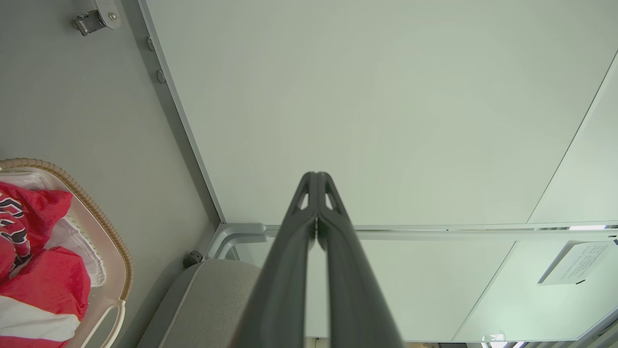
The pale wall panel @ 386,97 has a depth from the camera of 60.8 cm.
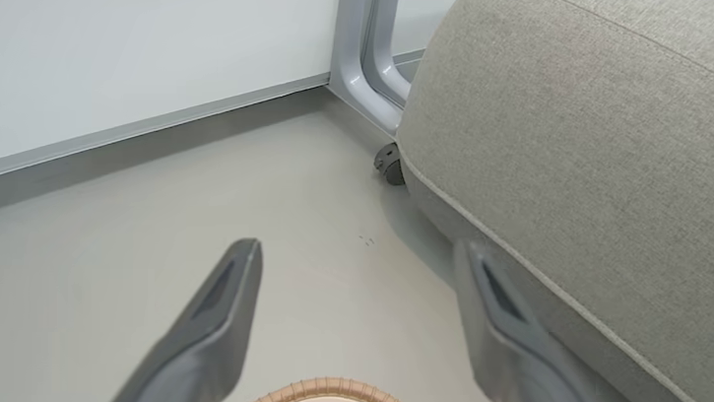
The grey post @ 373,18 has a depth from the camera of 72.5 cm.
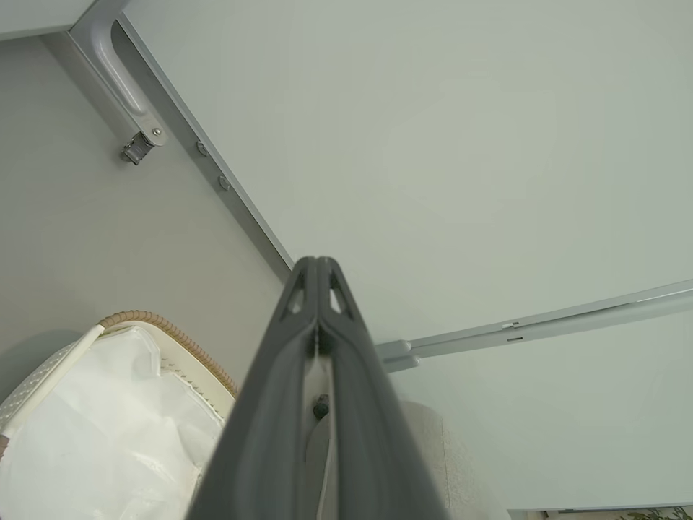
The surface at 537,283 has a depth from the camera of 78.7 cm.
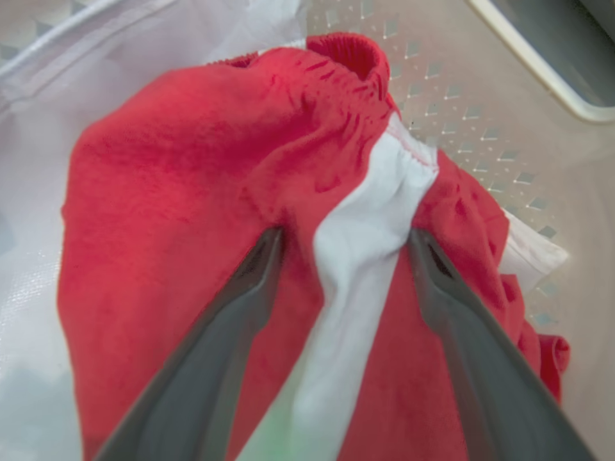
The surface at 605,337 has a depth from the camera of 10.7 cm.
